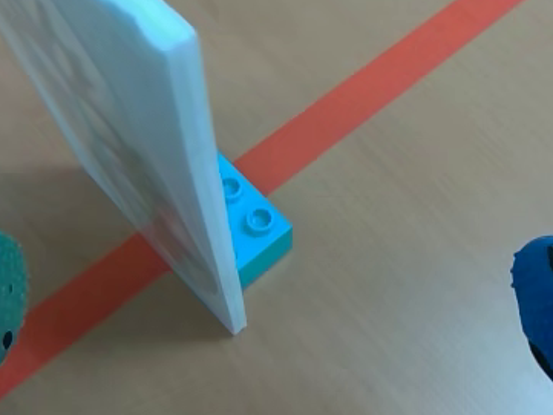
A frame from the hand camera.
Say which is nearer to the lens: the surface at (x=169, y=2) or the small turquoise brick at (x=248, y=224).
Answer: small turquoise brick at (x=248, y=224)
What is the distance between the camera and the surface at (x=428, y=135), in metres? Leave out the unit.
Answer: 0.245
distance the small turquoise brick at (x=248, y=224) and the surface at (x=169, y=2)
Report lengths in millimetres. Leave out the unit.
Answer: 135
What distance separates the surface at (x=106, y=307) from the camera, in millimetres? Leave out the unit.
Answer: 223
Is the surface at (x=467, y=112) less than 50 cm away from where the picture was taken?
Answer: yes
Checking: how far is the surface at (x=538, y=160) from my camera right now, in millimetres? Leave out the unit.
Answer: 236
